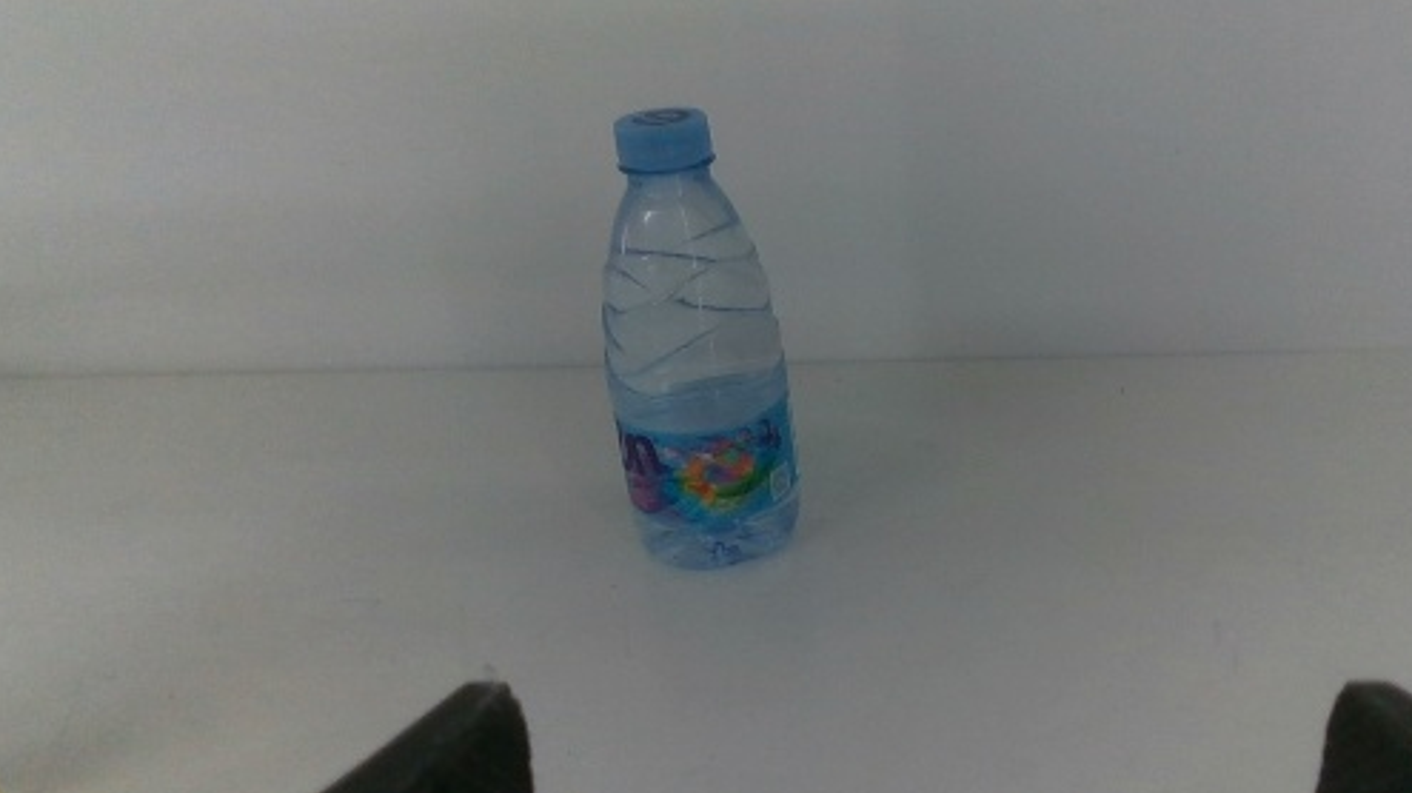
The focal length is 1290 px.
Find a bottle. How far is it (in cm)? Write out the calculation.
Position in the image: (694, 352)
Edges: (653, 112), (728, 563)
Apparent size = sqrt((728 - 653)**2 + (563 - 112)**2) = 457 px
True size ~ 16.4 cm
Depth = focal length * true size / apparent size = 1290 * 16.4 / 457 = 46.3 cm
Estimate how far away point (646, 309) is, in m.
0.442
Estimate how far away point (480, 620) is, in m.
0.466
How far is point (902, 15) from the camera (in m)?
0.578
